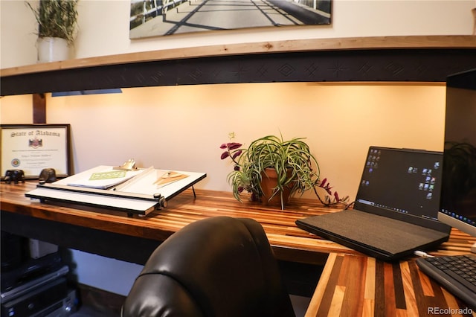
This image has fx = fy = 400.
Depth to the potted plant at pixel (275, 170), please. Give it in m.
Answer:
1.51 metres.
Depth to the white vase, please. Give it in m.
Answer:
2.04 metres.
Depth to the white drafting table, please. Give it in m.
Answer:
1.49 metres.
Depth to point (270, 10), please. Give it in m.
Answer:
1.70 metres.
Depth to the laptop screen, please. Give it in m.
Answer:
1.33 metres.
